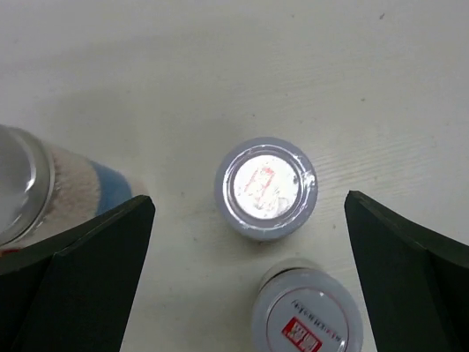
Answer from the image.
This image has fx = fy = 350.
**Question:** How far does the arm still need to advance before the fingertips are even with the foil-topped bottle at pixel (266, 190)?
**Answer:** That'd be 3.6 centimetres.

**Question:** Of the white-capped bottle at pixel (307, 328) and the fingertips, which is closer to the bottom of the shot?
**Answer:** The white-capped bottle at pixel (307, 328) is closer to the bottom edge than the fingertips.

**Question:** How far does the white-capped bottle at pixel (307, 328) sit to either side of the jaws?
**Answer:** Estimate: 3.0 centimetres to the right.

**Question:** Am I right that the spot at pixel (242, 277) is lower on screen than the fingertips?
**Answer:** Yes.

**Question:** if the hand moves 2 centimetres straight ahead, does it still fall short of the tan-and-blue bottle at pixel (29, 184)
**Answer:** No

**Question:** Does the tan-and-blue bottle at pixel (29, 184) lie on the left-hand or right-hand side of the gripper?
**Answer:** It's left for the tan-and-blue bottle at pixel (29, 184).

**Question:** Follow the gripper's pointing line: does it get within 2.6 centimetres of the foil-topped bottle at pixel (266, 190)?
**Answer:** No

